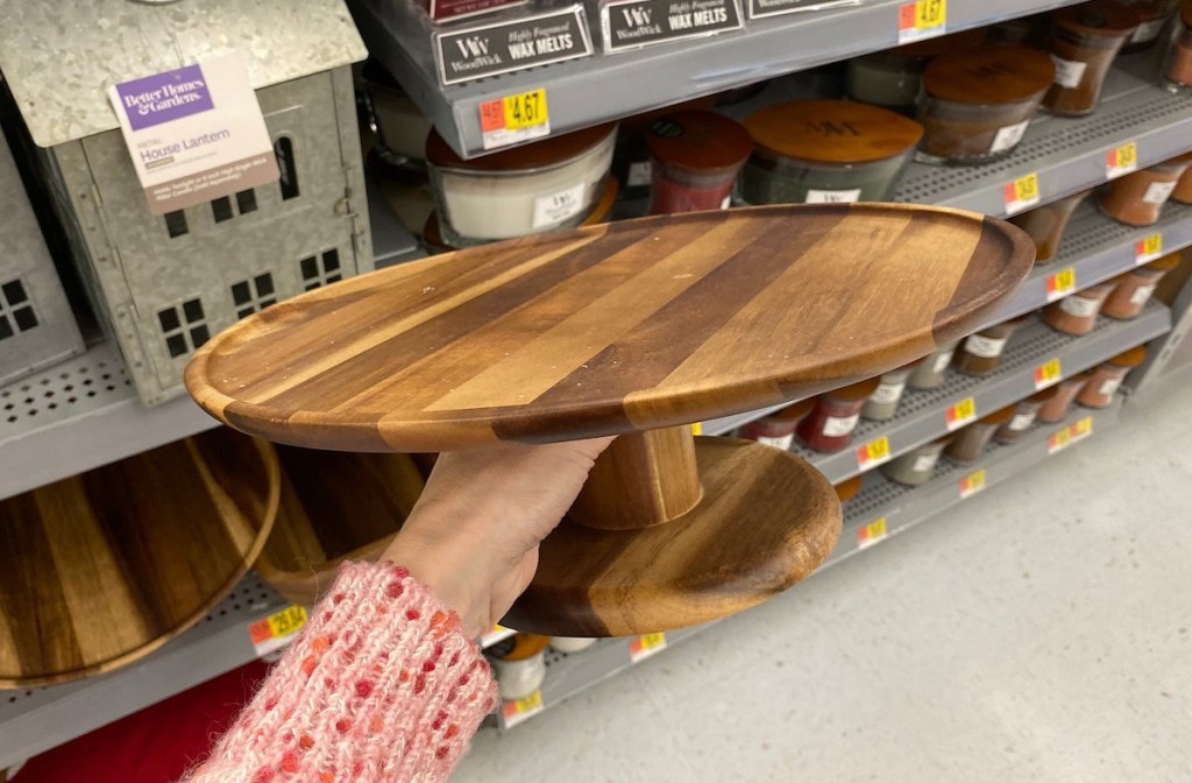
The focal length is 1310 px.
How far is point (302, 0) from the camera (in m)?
0.79
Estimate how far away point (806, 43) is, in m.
0.96
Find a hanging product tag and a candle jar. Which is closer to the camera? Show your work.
Hanging product tag: at (194, 133), depth ~ 77.4 cm
Candle jar: at (519, 185), depth ~ 97.6 cm
Depths: 77.4 < 97.6
Closer: hanging product tag
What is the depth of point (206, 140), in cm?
77.8
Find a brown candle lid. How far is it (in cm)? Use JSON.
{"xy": [523, 153], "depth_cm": 97.6}
